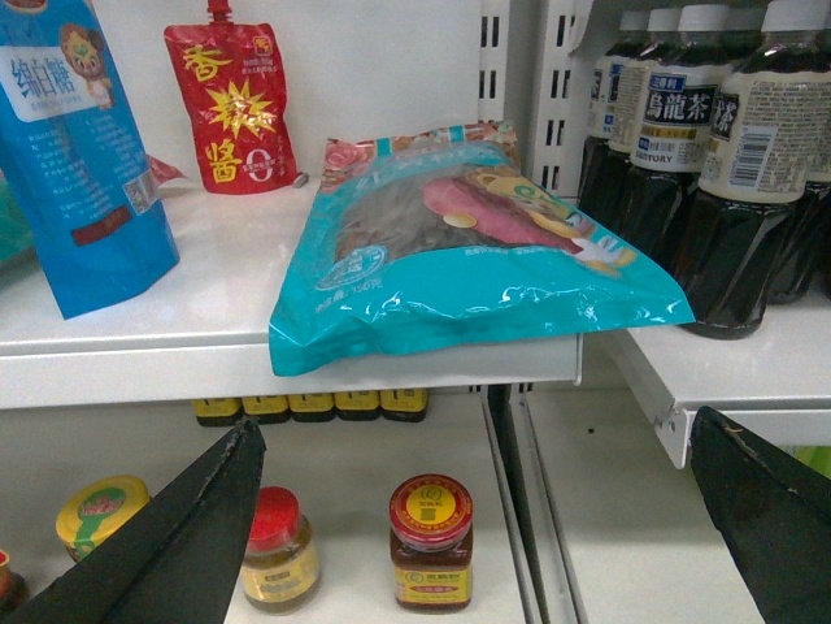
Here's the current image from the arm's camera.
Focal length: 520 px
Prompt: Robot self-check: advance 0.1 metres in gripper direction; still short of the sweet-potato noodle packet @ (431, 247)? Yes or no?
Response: yes

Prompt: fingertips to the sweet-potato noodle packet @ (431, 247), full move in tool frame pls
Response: 0.2 inches to the left, 1.4 inches down, 7.4 inches forward

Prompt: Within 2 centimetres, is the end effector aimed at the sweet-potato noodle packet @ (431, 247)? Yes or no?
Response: no

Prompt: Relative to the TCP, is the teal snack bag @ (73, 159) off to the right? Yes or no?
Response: no

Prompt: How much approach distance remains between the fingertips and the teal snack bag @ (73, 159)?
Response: 8.5 inches

